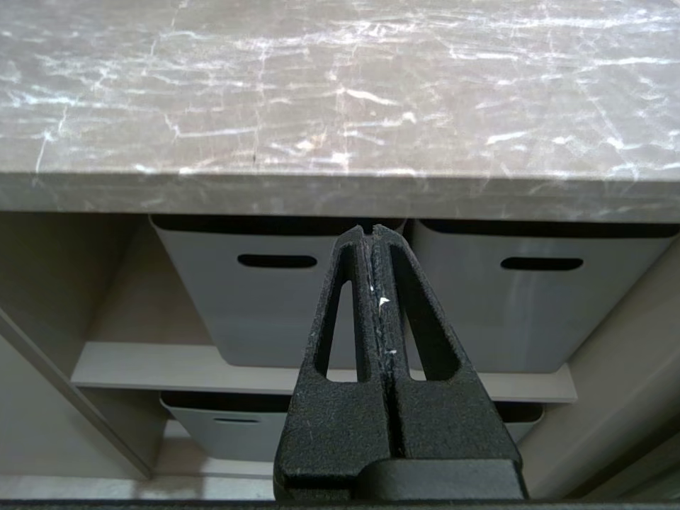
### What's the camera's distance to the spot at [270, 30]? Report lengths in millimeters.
434 millimeters

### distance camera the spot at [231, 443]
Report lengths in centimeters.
85.8 centimeters

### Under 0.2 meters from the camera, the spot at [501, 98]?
nope

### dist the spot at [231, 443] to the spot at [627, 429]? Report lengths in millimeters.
647 millimeters

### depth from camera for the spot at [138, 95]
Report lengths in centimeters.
35.5 centimeters

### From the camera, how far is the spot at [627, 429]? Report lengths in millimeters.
570 millimeters

